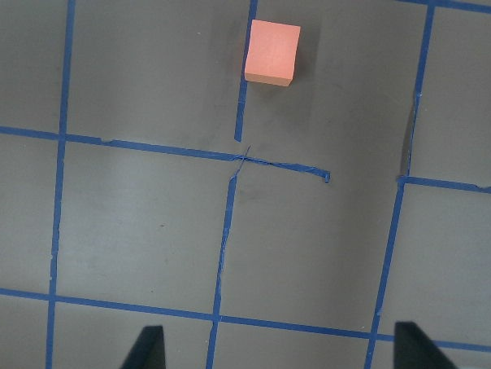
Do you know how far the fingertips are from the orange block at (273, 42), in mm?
approximately 381 mm

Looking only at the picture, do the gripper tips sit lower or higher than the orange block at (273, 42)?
lower

